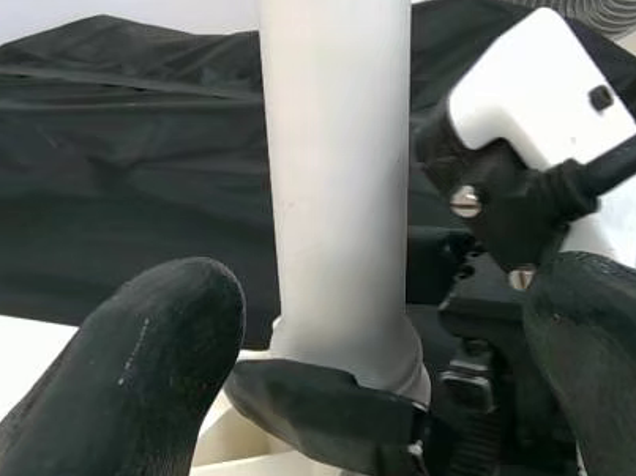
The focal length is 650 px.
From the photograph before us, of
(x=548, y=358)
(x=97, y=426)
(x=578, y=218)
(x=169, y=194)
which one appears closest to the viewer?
(x=97, y=426)

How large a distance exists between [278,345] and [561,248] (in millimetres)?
95

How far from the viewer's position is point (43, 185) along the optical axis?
0.405 m

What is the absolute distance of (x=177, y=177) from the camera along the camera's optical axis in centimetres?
40.1

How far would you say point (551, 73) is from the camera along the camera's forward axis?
0.466ft

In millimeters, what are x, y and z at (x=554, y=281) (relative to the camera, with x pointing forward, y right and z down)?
(92, 34, 6)

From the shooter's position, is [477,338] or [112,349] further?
[477,338]

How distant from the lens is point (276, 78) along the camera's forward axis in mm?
160

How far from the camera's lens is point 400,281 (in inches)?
7.26

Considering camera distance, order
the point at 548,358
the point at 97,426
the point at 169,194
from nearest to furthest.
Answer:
the point at 97,426, the point at 548,358, the point at 169,194

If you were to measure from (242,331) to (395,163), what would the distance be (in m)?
0.073

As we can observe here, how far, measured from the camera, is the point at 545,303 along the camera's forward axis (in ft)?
0.309

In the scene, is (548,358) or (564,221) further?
(564,221)

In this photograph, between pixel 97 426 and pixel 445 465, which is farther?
pixel 445 465

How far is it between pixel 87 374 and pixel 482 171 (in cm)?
10.0

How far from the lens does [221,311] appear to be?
0.093 metres

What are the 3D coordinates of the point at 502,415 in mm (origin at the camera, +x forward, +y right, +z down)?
(159, 46, 44)

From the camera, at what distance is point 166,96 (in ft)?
1.586

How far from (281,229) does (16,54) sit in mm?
493

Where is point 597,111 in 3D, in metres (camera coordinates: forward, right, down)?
(0.142, 0.062, -0.028)

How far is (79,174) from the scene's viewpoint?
1.349 ft

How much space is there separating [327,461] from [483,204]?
0.084 metres

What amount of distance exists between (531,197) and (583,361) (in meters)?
0.058
